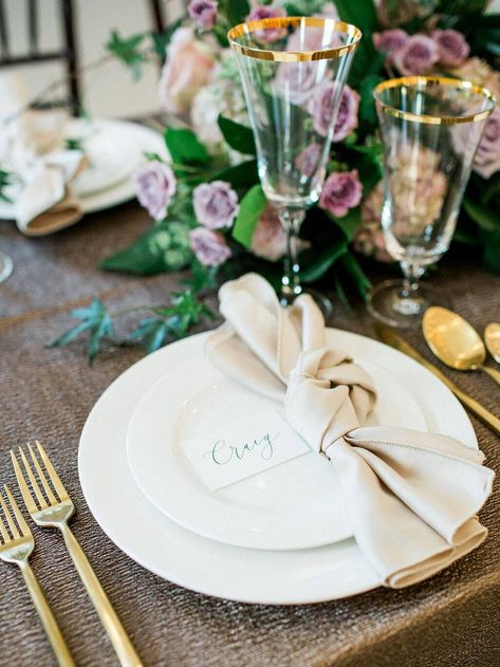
The longest visible dimension of the white charger plate at (215, 555) is 25 cm.
The object referred to as the gold-rimmed champagne flute at (294, 112) is roughly 23 cm long.
In camera coordinates, the place card at (242, 448) has a depth of 73 cm.
